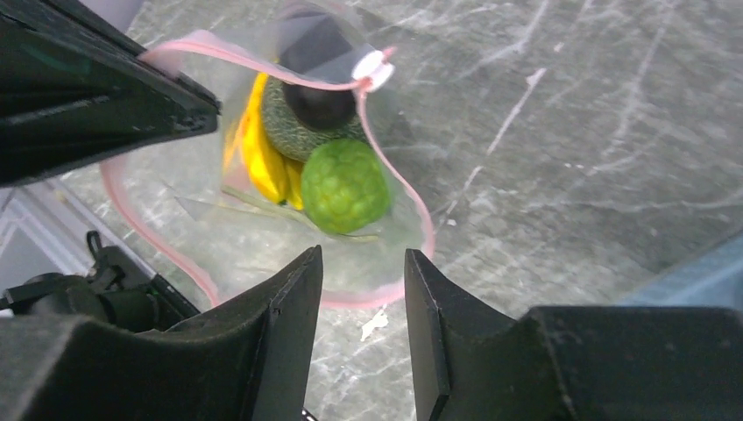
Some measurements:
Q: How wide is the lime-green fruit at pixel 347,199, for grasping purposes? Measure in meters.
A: Probably around 0.06 m.
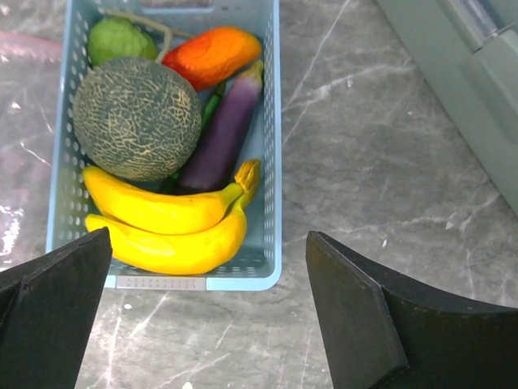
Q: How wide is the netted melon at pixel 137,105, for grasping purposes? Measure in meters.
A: Probably around 0.11 m.
